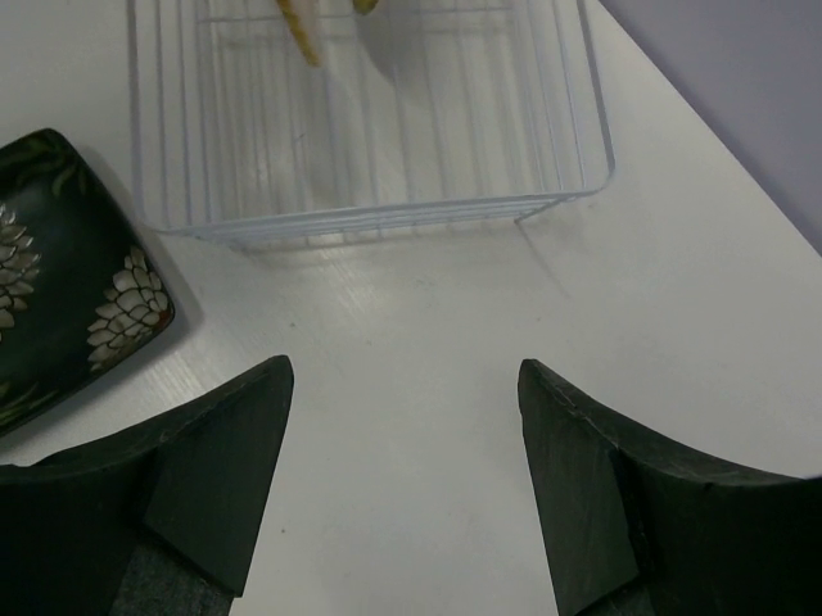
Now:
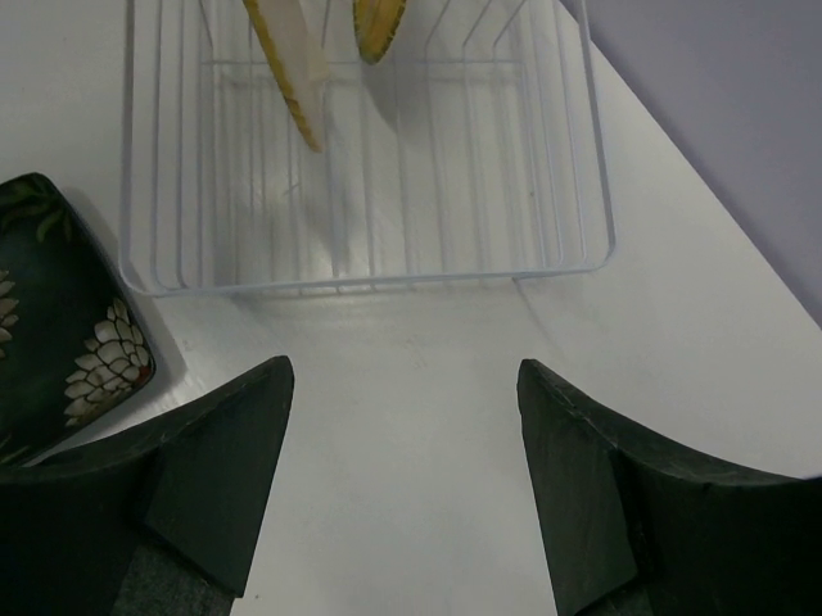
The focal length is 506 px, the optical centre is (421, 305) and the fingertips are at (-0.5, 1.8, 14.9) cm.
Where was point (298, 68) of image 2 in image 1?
out of view
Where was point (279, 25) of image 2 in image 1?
out of view
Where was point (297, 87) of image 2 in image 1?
[295, 2]
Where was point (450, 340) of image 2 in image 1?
[455, 281]
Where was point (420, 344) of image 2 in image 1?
[426, 286]
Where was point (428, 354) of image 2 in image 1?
[433, 301]
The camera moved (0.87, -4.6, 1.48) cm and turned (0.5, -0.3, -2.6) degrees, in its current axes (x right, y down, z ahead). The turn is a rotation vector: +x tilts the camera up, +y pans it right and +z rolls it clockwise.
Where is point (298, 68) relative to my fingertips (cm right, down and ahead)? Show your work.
Same point in image 1: out of view, so can't triangulate
Depth by eye ≈ 26.6 cm
Right of the camera = (x − centre x) × depth / focal length = (298 − 421) × 26.6 / 506 = -6.5 cm
Down from the camera = (y − centre y) × depth / focal length = (68 − 305) × 26.6 / 506 = -12.5 cm
Offset = (right, down, depth) − fingertips = (-6.5, -12.5, 26.6) − (-0.5, 1.8, 14.9) = (-6.0, -14.3, 11.7) cm
Between the fingers? no
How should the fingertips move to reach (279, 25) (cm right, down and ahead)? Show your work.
Same point in image 1: out of view, so can't triangulate
Depth by eye ≈ 23.9 cm
Right of the camera ≈ -6.8 cm
Down from the camera ≈ -13.4 cm
Offset = (right, down, depth) − fingertips = (-6.8, -13.4, 23.9) − (-0.5, 1.8, 14.9) = (-6.3, -15.2, 9.0) cm
Between the fingers? no
